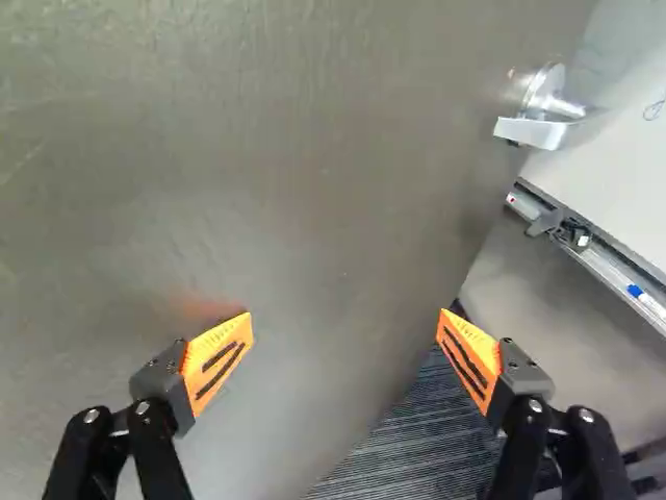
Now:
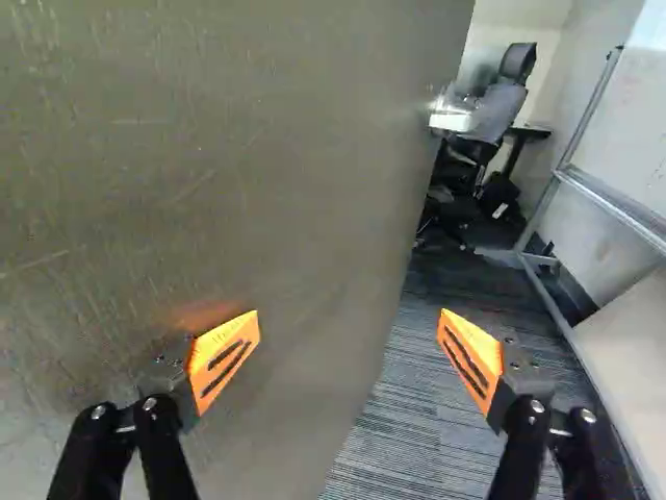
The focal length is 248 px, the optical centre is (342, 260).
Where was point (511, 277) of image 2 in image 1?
hidden
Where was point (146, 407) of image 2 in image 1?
on the gripper
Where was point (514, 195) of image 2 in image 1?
hidden
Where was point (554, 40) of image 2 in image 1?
out of view
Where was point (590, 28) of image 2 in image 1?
out of view
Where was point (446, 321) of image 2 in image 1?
on the gripper
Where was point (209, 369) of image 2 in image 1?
on the gripper
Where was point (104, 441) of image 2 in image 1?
on the gripper
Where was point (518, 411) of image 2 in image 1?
on the gripper
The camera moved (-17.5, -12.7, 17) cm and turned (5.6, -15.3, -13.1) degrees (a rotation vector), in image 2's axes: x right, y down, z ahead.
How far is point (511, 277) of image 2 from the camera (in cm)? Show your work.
In image 1: hidden, so can't triangulate
Depth ≈ 162.7 cm
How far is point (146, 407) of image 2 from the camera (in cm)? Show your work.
In image 1: it moves with the camera, so can't triangulate
Depth ≈ 10.0 cm
